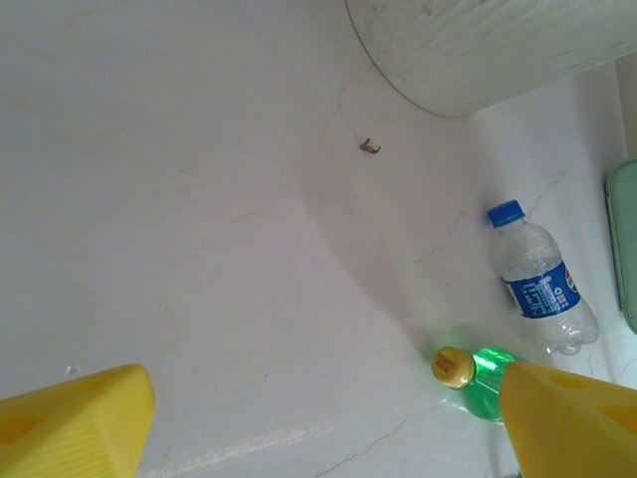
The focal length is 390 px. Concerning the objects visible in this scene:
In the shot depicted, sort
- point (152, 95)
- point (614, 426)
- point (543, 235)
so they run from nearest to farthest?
point (614, 426)
point (152, 95)
point (543, 235)

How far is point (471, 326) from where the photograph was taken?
37.5 cm

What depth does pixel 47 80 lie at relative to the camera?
0.220 meters

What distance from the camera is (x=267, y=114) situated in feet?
0.950

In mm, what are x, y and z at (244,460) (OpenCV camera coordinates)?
(-48, 143, 251)

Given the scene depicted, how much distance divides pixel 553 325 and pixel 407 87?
0.264 m

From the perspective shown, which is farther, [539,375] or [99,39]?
[99,39]

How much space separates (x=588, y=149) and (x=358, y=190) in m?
0.417

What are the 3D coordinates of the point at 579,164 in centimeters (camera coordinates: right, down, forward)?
(35.3, -10.0, 52.4)

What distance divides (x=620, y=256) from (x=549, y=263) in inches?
10.01

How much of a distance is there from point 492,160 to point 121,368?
425mm

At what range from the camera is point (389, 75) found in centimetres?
35.1

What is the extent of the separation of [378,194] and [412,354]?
0.456ft

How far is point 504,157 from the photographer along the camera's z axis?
43.6 centimetres

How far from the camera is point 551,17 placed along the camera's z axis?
245 mm

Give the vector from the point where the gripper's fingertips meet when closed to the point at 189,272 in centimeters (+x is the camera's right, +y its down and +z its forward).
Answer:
(-8.4, -1.3, 15.4)

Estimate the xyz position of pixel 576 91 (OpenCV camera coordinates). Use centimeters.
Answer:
(36.3, -20.8, 54.6)

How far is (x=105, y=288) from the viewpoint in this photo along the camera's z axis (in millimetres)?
222

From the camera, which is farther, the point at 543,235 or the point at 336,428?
the point at 543,235

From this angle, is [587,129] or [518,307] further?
[587,129]

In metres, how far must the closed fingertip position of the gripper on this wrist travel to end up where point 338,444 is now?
0.227

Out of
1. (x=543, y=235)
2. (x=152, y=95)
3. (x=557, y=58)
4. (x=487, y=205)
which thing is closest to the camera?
(x=152, y=95)

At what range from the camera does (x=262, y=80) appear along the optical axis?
291mm

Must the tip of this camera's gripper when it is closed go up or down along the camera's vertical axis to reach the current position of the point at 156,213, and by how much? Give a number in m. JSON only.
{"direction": "up", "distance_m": 0.050}

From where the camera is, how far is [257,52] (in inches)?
11.50

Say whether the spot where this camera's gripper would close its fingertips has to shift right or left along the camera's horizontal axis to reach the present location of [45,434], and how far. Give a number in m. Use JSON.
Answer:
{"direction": "left", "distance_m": 0.046}

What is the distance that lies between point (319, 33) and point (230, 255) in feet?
0.661
